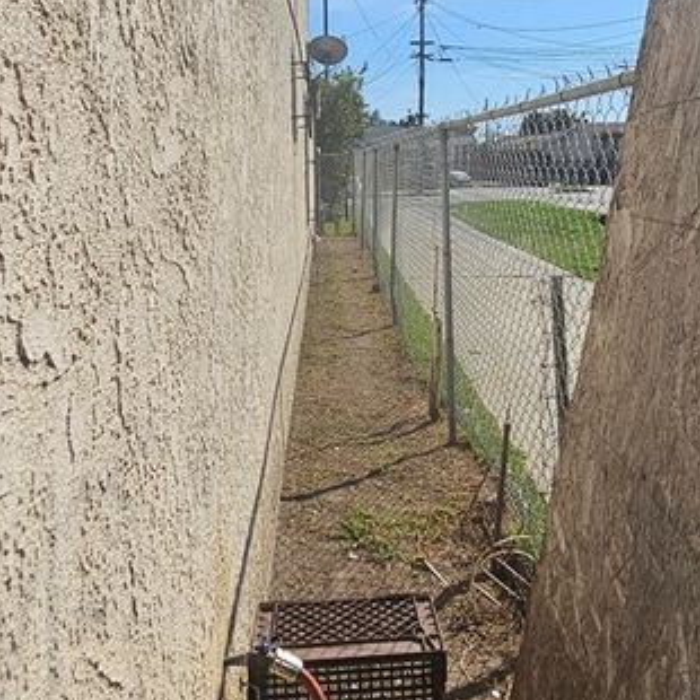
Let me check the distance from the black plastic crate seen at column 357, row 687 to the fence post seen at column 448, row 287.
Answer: 1.87 m
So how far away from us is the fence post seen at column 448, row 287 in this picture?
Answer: 3.87 m
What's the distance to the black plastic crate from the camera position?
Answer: 2.17 m
